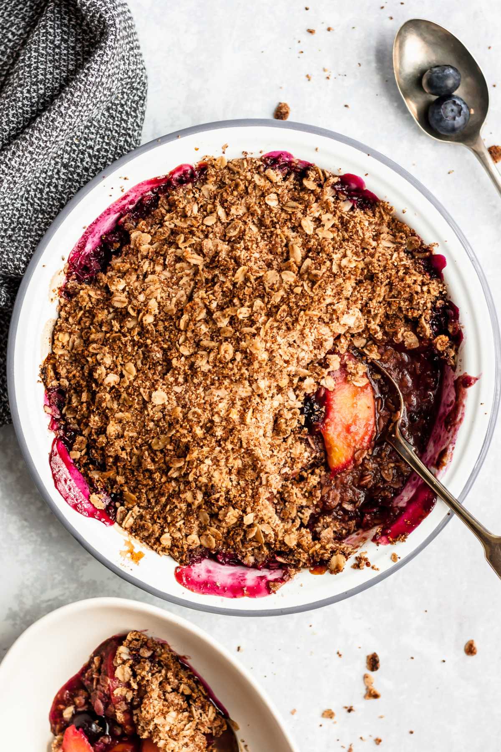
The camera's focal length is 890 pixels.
Q1. Estimate depth: the baked fruit crisp at (251, 365). (in centimeters)
A1. That's 41 cm.

Q2. How far does the baked fruit crisp at (251, 365) sit from the peach slice at (347, 421) (centimeters)?
A2. My estimate is 6 cm.

Q3. Which of the spot at (234, 293) and the spot at (14, 613) is the camera farther from?
A3. The spot at (14, 613) is deeper.

Q4. Measure how far the spot at (14, 613) and the spot at (234, 293) are from each other. (in centimeters)
A4. About 21 cm, straight-line.

Q5. Is the separation between the peach slice at (347, 421) and the camera under 100 cm? (Y/N)
A5. Y.

Q6. What depth does the camera see the spot at (100, 71) at (centimeters)?
A6. It's about 43 cm away.

Q7. Is the spot at (61, 590) out past 22 cm from the camera? (Y/N)
A7. Y.

